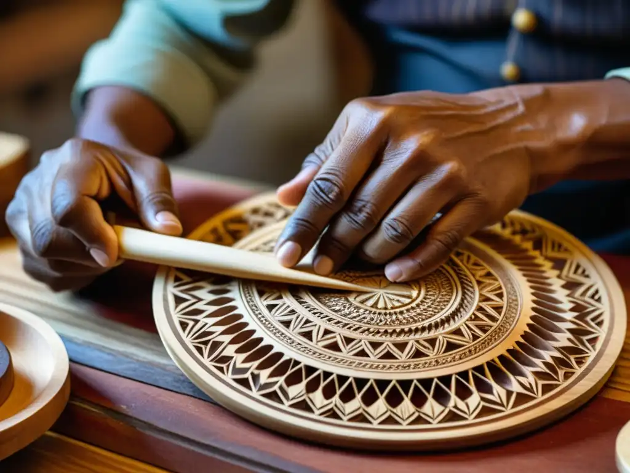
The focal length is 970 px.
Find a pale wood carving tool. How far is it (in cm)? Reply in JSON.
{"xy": [215, 259], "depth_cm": 64.9}
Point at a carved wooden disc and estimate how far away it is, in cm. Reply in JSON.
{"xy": [398, 339], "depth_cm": 60.3}
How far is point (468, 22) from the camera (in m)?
0.870
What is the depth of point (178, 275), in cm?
67.4
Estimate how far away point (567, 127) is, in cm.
71.6
